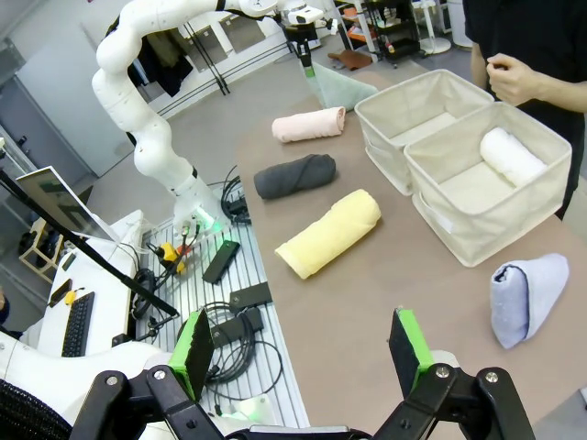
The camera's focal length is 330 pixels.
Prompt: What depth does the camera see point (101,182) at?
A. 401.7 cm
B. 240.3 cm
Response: A

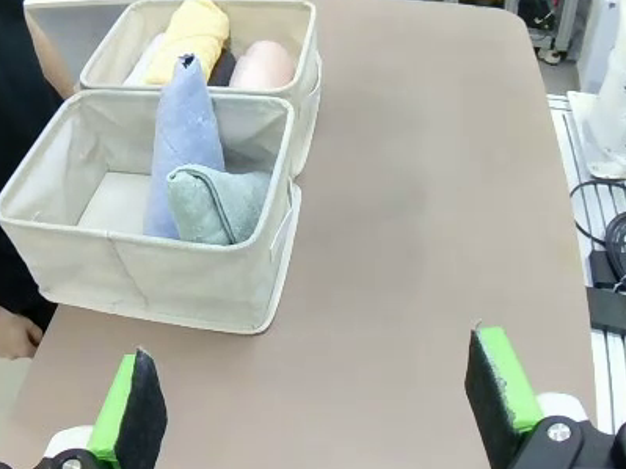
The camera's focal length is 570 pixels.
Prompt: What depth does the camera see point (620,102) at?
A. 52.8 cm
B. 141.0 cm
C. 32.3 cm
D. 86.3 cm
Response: D

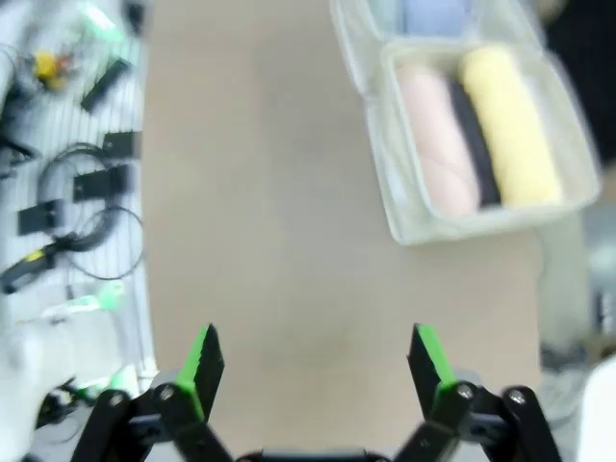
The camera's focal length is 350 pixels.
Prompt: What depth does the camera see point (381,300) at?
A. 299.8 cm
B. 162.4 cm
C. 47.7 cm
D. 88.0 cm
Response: C

